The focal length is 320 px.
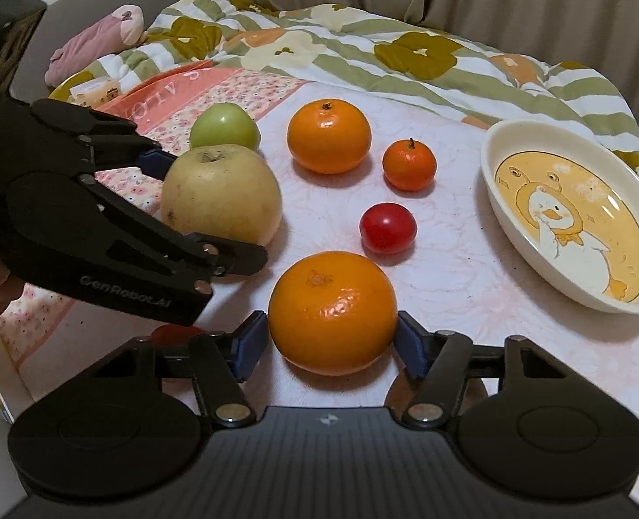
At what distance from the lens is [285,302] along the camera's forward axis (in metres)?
0.137

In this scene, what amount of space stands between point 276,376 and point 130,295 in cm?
8.6

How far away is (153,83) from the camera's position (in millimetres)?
324

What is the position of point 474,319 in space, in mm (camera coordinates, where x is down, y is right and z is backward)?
(35, 87, -168)

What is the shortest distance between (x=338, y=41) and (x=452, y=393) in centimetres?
103.1

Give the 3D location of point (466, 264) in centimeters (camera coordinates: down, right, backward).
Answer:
(0.4, 9.1, -19.0)

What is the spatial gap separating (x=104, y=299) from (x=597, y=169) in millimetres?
377

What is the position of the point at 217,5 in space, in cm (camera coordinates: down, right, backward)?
(-103.6, -43.1, -99.6)

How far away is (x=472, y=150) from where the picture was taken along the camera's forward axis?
254mm

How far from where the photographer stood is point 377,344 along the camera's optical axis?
13.1cm

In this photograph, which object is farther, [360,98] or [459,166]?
[360,98]

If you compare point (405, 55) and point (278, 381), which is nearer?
point (278, 381)

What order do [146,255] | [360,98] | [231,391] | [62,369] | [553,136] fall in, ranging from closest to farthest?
[231,391], [146,255], [62,369], [553,136], [360,98]

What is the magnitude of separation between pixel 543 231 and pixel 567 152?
0.121m

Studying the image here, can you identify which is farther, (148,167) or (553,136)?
(553,136)

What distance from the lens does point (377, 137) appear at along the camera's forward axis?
0.268m

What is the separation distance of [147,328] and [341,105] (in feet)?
0.639

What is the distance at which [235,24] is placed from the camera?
3.198 feet

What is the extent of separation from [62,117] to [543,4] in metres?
1.384

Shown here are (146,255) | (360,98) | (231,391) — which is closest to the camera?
(231,391)

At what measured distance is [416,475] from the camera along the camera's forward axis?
42 millimetres

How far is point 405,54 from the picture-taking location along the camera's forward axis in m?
0.770

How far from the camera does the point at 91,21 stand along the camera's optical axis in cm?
73.8
